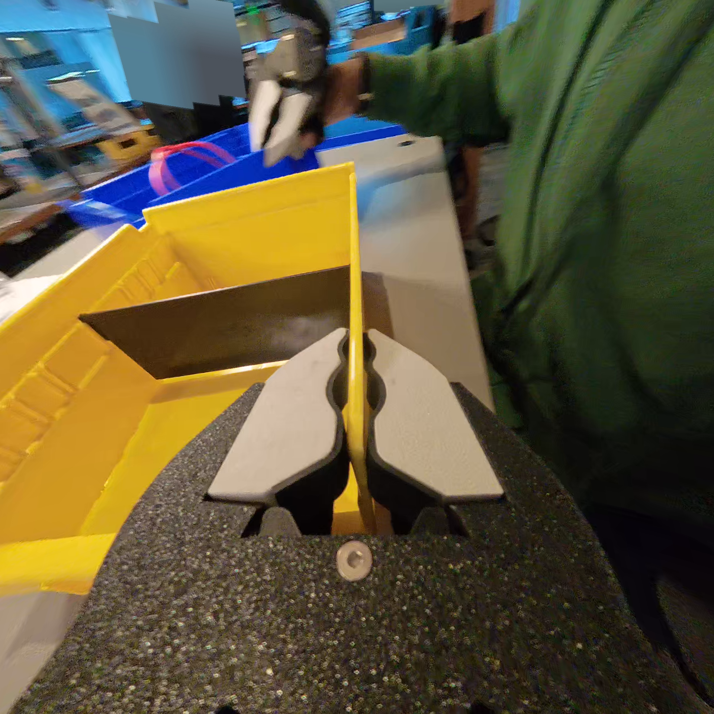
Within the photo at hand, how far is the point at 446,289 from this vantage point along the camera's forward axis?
0.939ft

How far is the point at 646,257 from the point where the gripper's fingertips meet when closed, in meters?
0.175

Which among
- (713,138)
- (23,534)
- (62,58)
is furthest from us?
(62,58)

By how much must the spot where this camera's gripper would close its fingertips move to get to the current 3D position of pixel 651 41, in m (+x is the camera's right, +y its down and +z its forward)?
(0.153, -0.153, 0.012)

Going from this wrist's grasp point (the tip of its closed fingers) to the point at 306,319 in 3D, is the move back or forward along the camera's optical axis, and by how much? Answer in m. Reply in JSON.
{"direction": "forward", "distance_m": 0.074}

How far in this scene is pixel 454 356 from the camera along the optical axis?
231mm

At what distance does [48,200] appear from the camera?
62.40 inches

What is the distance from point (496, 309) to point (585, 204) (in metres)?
0.140

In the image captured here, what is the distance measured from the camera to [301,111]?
37.0cm

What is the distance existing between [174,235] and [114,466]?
8.57 inches

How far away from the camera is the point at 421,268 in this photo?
318mm

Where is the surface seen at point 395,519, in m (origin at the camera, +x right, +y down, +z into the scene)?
(0.020, 0.086, 0.158)

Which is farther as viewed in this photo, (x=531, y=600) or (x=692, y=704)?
(x=692, y=704)

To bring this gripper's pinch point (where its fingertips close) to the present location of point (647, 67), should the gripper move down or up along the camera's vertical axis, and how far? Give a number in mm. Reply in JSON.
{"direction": "up", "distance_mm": 141}

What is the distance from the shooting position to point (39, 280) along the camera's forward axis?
495mm

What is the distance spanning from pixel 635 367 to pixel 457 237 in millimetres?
219

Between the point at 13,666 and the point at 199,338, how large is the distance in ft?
0.635

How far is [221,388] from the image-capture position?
0.244m

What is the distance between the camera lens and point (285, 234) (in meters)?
0.302

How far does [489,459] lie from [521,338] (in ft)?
0.840

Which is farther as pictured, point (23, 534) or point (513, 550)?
point (23, 534)

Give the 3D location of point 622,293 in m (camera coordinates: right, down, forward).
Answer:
(0.167, -0.040, 0.189)

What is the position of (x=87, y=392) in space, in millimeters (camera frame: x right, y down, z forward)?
(-183, 24, 204)

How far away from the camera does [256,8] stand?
4.512 meters

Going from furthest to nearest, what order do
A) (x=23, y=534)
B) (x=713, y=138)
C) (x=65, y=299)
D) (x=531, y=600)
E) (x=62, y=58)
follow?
(x=62, y=58), (x=65, y=299), (x=23, y=534), (x=713, y=138), (x=531, y=600)

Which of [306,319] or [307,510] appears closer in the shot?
[307,510]

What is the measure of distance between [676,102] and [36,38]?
813.9 centimetres
